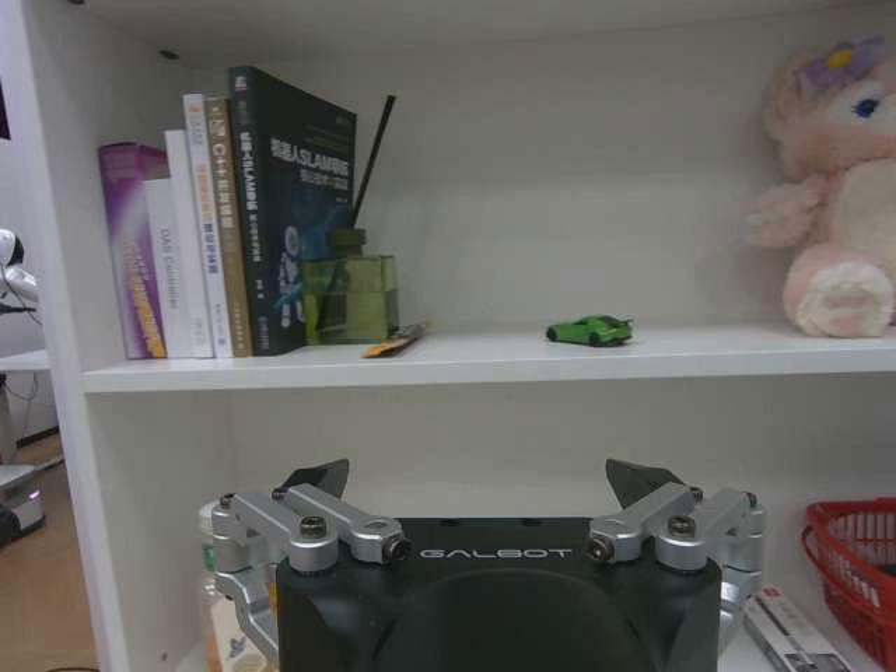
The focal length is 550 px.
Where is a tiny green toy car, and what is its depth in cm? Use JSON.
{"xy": [595, 329], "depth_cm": 46.6}
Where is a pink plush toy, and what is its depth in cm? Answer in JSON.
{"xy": [832, 101], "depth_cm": 52.3}
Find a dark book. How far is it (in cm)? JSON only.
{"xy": [294, 139], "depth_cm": 54.3}
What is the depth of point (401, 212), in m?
0.666
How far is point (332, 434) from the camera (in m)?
0.723
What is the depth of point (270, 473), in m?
0.743
